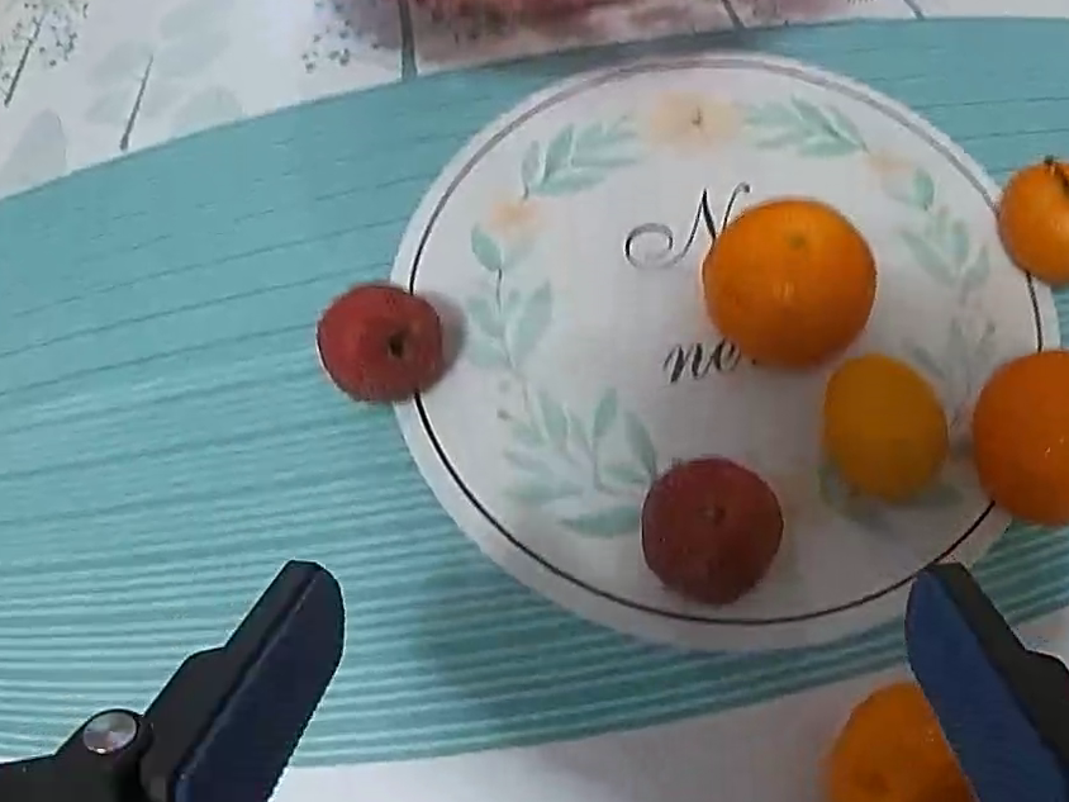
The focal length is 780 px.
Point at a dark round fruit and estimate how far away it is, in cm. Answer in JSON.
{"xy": [707, 520], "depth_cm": 16.6}
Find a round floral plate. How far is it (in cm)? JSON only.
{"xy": [566, 233], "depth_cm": 23.5}
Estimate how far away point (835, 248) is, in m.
0.190
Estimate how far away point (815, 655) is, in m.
0.175
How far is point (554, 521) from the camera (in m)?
0.194
